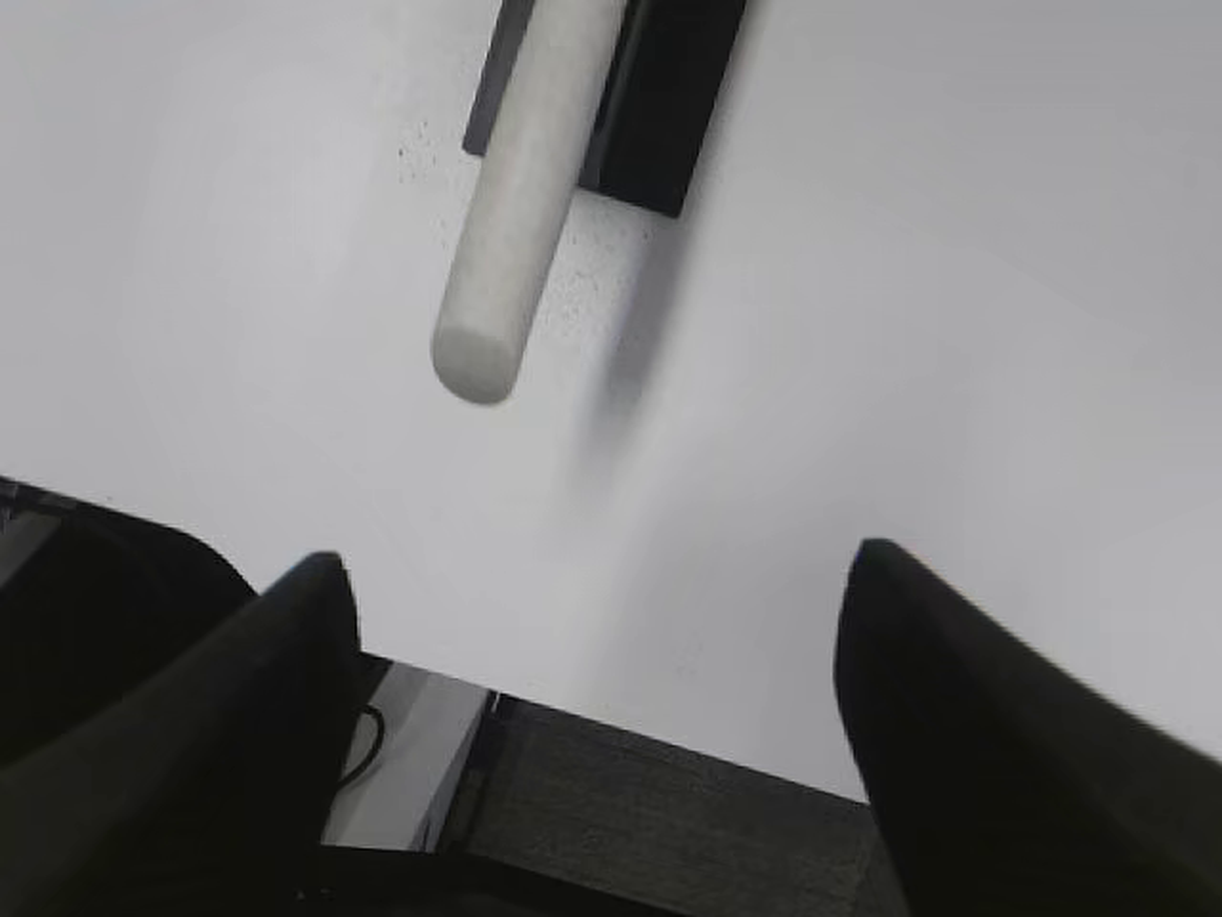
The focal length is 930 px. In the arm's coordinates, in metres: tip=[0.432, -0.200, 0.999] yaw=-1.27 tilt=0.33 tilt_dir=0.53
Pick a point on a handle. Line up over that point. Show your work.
Handle: at (554, 94)
Spot straight below the gripper: (639, 427)
Offset right in the picture: about -0.014 m
Offset up in the picture: about 0.083 m
Picture right, in the arm's axes = (cos(yaw), sin(yaw)) = (cos(-1.27), sin(-1.27)) = (0.296, -0.955)
Picture up, in the arm's axes = (-sin(yaw), cos(yaw)) = (0.955, 0.296)
Move = offset right * picture right + offset up * picture up = -0.014 * (0.296, -0.955) + 0.083 * (0.955, 0.296) = (0.075, 0.038) m
New position = tip + move = (0.432, -0.200) + (0.075, 0.038) = (0.507, -0.162) m
Length of the move = sqrt(0.075^2 + 0.038^2) = 0.084 m
Lined up to begin with (within 0.02 m)? 0.084 >= 0.02, so no
